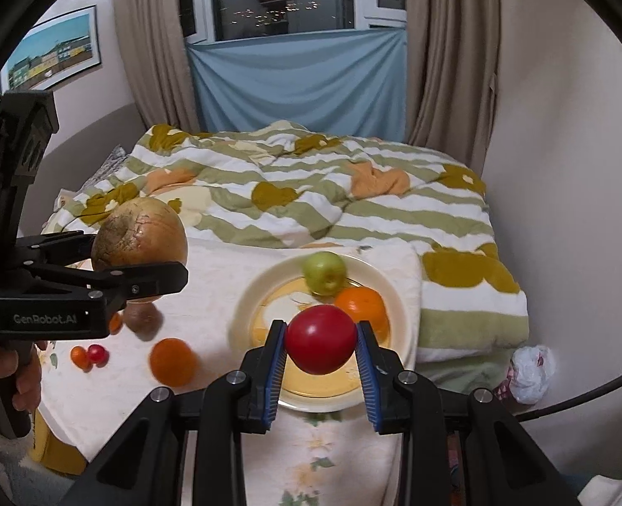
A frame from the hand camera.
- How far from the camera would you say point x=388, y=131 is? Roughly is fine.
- 53 inches
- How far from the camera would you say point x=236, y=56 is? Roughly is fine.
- 46 inches
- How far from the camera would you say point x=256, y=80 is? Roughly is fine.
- 50 inches
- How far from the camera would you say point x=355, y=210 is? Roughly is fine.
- 30 inches
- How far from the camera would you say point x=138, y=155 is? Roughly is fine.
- 40 inches
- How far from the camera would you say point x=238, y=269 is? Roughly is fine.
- 15 inches
